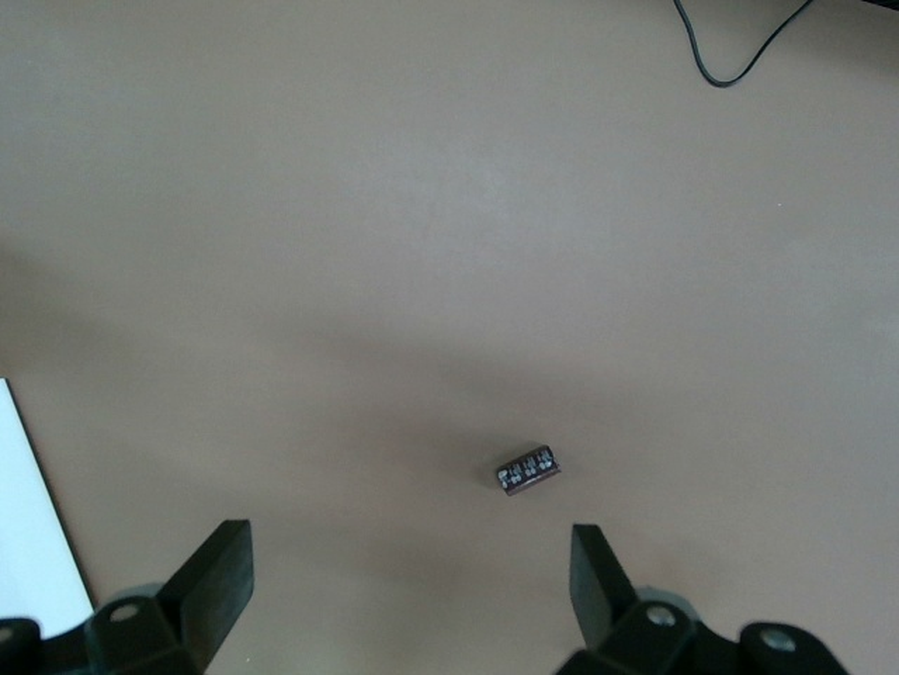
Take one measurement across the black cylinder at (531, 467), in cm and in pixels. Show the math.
True size ≈ 6.4 cm
Edge pixels: (499, 484), (554, 456)
Size in the image = √((554 − 499)² + (484 − 456)²) = 62 px
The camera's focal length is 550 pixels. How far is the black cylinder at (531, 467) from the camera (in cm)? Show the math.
Distance from the camera = focal length × true size ÷ size in the image = 550 × 6.4 ÷ 62 = 56.8 cm
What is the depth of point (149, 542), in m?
0.614
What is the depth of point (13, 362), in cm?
59.0
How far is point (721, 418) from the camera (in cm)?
57.0
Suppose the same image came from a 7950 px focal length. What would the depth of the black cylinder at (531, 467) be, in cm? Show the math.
Distance from the camera = focal length × true size ÷ size in the image = 7950 × 6.4 ÷ 62 = 820.6 cm
